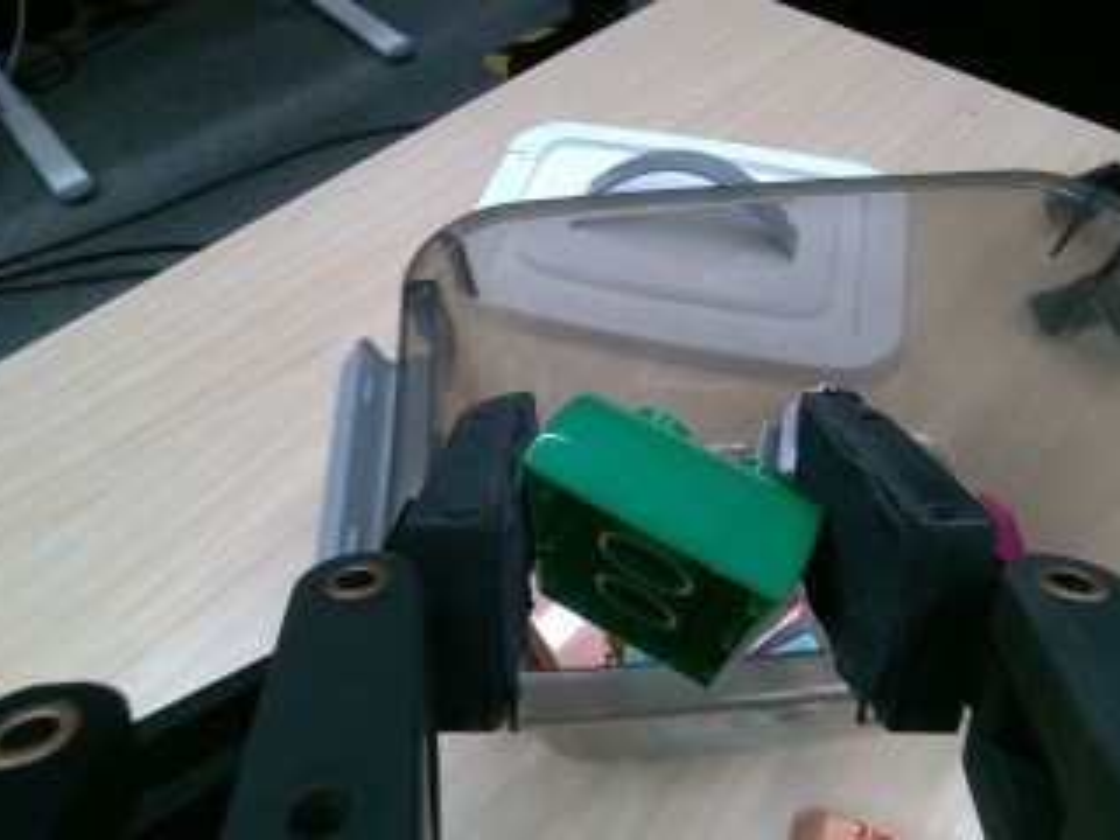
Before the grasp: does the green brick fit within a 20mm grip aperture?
nope

